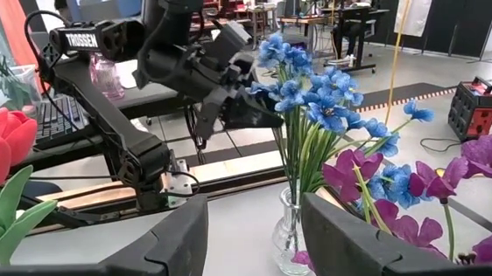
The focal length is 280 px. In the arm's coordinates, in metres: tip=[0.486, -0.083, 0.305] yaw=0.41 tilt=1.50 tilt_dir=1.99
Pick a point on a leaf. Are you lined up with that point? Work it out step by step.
Leaf: pixel (5, 208)
Spot straight below the gripper: below the picture
Error right in the picture: about -0.192 m
Error up in the picture: about 0.093 m
Picture right, in the arm's axes = (cos(yaw), sin(yaw)) = (cos(0.41), sin(0.41)) = (0.917, 0.399)
Picture up, in the arm's axes = (-sin(yaw), cos(yaw)) = (-0.399, 0.917)
Move = error right * picture right + error up * picture up = -0.192 * (0.917, 0.399) + 0.093 * (-0.399, 0.917) = (-0.213, 0.009) m
New position = tip + move = (0.486, -0.083) + (-0.213, 0.009) = (0.273, -0.074) m
Length of the move = sqrt((-0.213)^2 + 0.009^2) = 0.213 m
Lined up (within 0.02 m)? 0.213 >= 0.02, so no
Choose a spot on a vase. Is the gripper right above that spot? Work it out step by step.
Vase: pixel (289, 244)
Spot straight below the gripper: below the picture
Error right in the picture: about 0.058 m
Error up in the picture: about 0.227 m
Picture right, in the arm's axes = (cos(yaw), sin(yaw)) = (cos(0.41), sin(0.41)) = (0.917, 0.399)
Picture up, in the arm's axes = (-sin(yaw), cos(yaw)) = (-0.399, 0.917)
Move = error right * picture right + error up * picture up = 0.058 * (0.917, 0.399) + 0.227 * (-0.399, 0.917) = (-0.037, 0.231) m
New position = tip + move = (0.486, -0.083) + (-0.037, 0.231) = (0.449, 0.148) m
Length of the move = sqrt((-0.037)^2 + 0.231^2) = 0.234 m
Lined up (within 0.02 m)? 0.234 >= 0.02, so no
